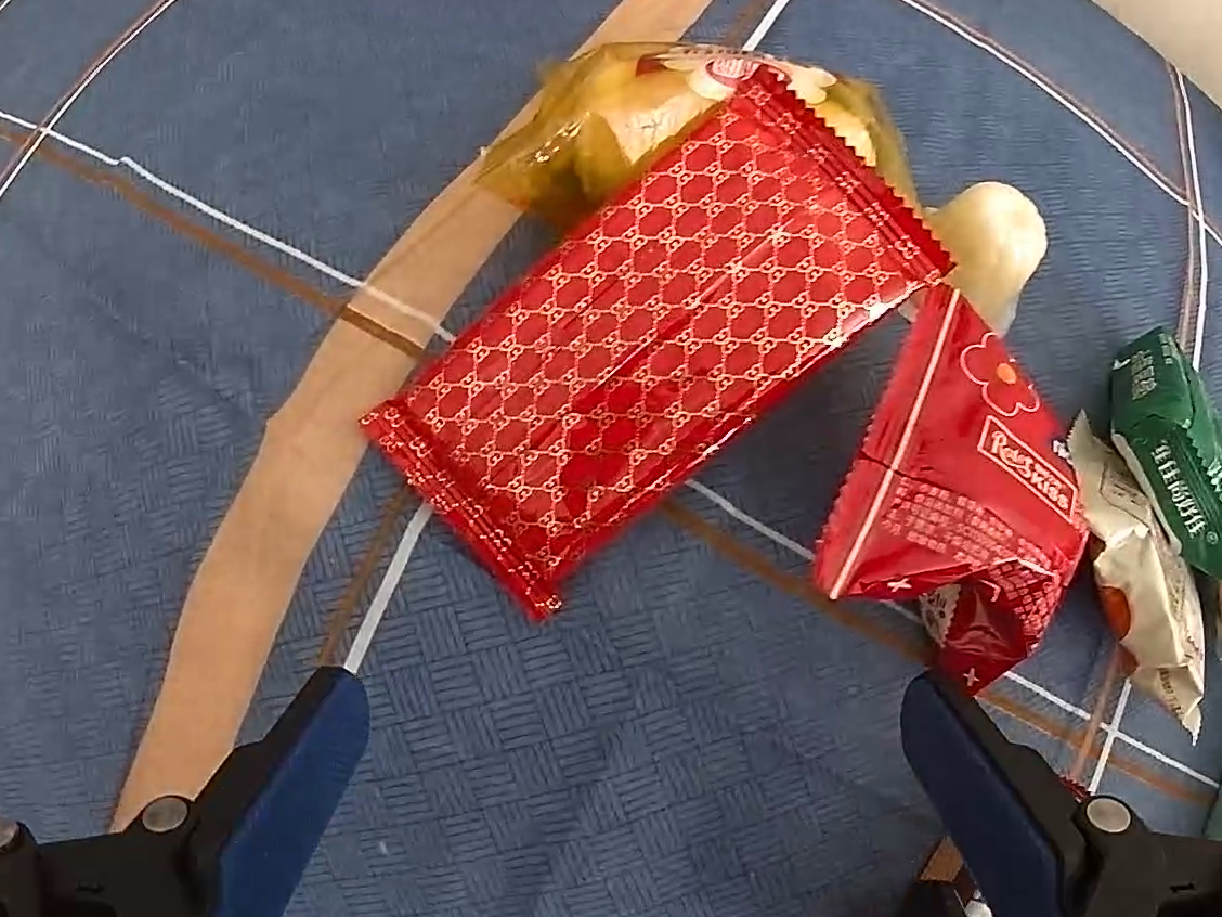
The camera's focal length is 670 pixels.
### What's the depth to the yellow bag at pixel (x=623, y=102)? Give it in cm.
13 centimetres.

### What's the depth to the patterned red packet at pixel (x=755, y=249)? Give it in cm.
13 centimetres.

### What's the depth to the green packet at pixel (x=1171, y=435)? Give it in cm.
12 centimetres.

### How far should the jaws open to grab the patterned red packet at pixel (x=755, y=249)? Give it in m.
0.05 metres.

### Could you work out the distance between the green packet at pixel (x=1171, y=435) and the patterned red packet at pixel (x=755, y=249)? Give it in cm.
11 centimetres.

